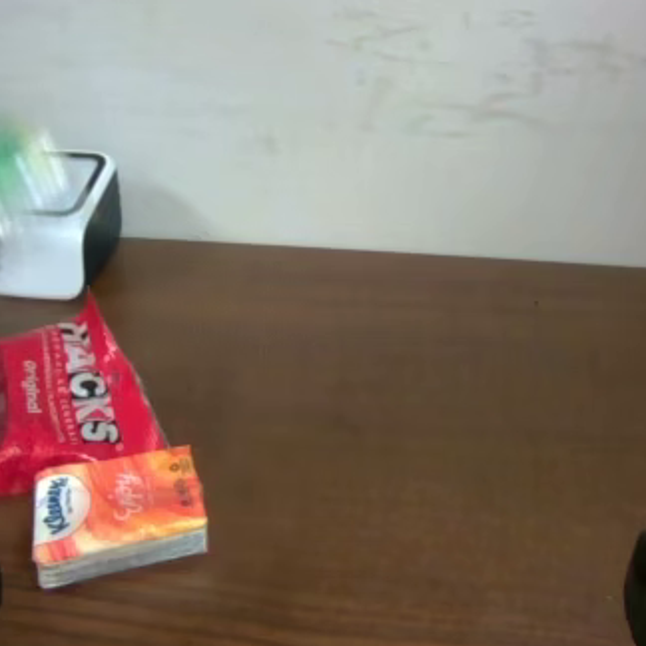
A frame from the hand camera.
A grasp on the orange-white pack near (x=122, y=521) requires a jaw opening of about 5.0 cm.
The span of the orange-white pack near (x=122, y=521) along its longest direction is 7.3 cm.
